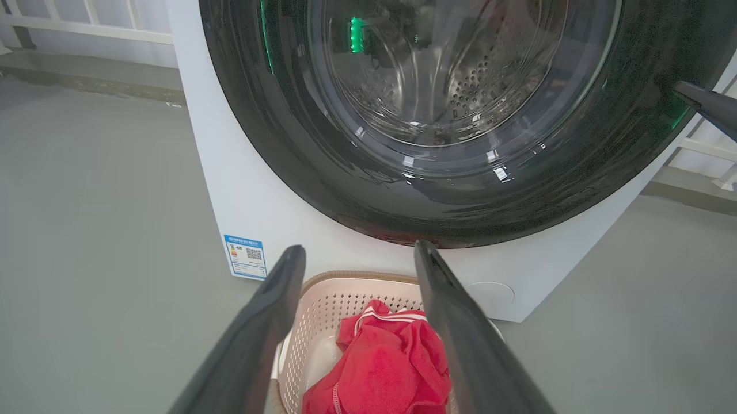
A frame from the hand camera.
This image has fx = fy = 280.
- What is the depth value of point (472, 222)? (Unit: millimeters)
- Point (472, 222) lies at roughly 339 millimeters from the camera.
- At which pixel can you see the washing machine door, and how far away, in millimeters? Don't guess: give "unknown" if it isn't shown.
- (276, 114), 297 millimeters
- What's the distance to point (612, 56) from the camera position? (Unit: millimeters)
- Along the camera's viewing axis, point (612, 56) is 239 millimeters out.
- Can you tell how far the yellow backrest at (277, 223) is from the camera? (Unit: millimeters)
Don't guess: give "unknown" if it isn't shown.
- unknown
